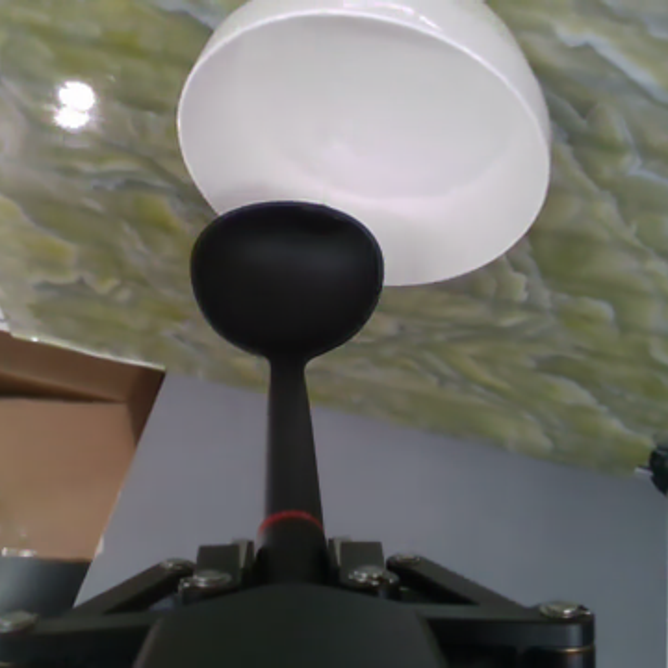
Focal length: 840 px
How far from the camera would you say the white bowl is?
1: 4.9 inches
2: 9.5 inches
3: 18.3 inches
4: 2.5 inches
3: 18.3 inches
